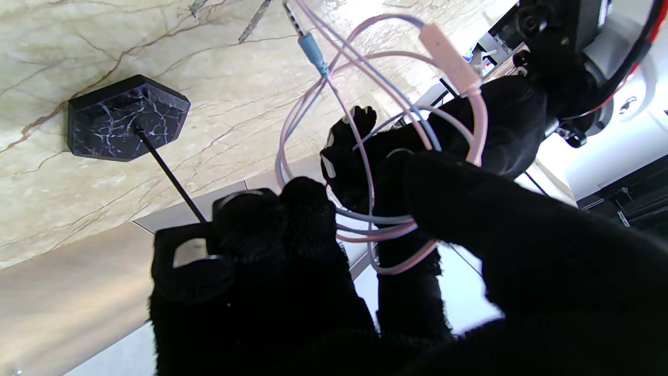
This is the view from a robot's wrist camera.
Query: How much farther off is the surface at 571,165 than the surface at 591,74?
Result: 378.7 cm
Query: What depth would a depth sensor at the camera report for the surface at 587,73?
Result: 16.4 cm
Query: Checking: how far is the surface at 591,74 from the surface at 536,74?
Result: 3.1 cm
Query: Say whether the surface at 536,74 sits closer to the lens than the surface at 229,142 does. Yes or no?
Result: Yes
Query: How much distance separates the camera from the surface at 36,268?
Result: 34.5 cm
Query: Give the depth of the surface at 524,17 relative to the camera.
Result: 16.3 cm
Query: The surface at 587,73 to the surface at 36,268, how far?
Result: 57.0 cm
Query: What distance is there between the surface at 524,17 and the surface at 229,142?
Result: 34.9 cm
